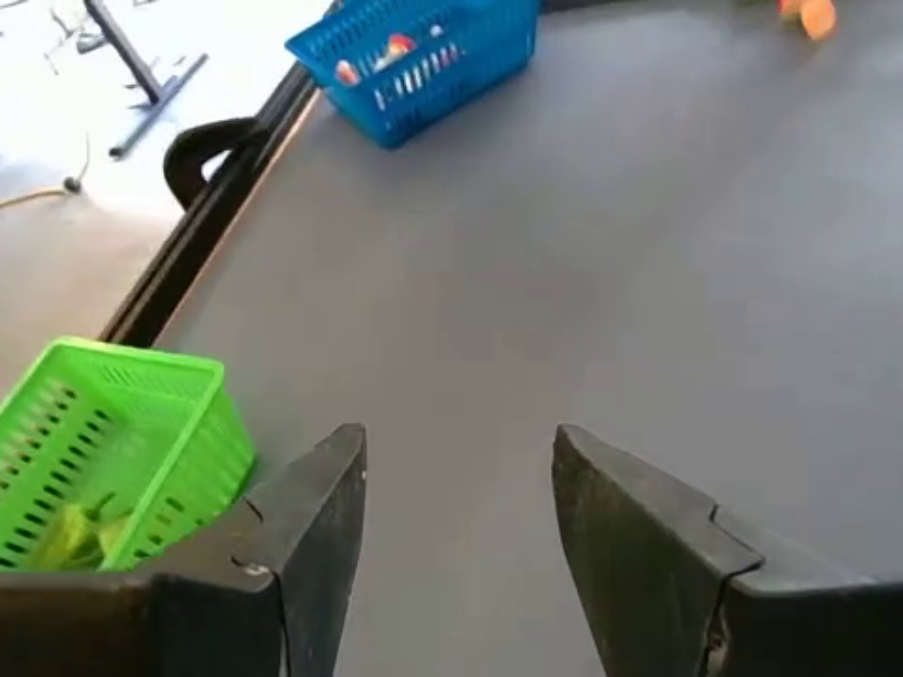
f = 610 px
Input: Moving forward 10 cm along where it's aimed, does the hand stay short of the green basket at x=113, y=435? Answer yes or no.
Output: yes
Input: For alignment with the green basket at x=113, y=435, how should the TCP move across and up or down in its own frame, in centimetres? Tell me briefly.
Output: Shift 17 cm left and 10 cm down.
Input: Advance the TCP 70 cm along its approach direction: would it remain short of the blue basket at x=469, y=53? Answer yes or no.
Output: no
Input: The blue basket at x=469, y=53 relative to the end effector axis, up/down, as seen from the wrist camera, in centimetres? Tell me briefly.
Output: Around 10 cm up, I think.
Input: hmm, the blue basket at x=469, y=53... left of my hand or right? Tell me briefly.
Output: That's right.
